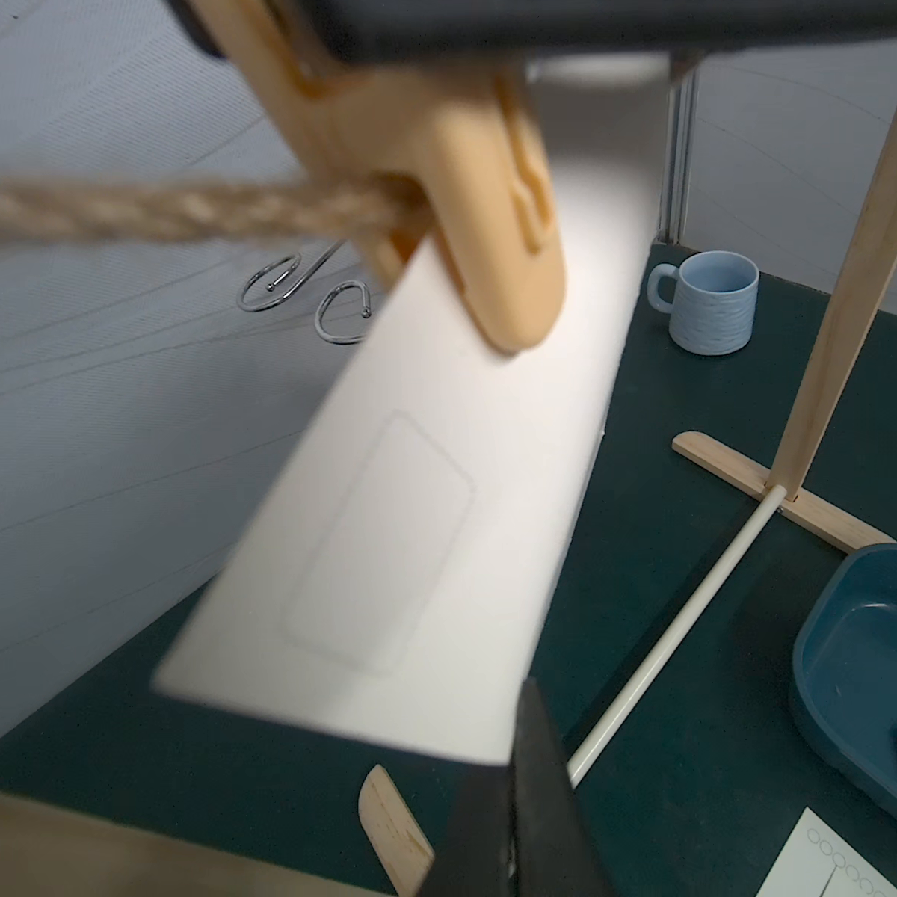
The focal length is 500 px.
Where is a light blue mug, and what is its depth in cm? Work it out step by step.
Pixel: (720, 328)
Edge pixels: (703, 252), (703, 354)
Size in the image = 354 - 252 = 102 px
Real size ≈ 12.2 cm
Distance from the camera = focal length × real size / size in the image = 500 × 12.2 / 102 = 59.8 cm
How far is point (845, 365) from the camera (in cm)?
36.3
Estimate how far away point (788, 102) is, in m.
0.66
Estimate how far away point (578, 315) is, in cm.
7.8
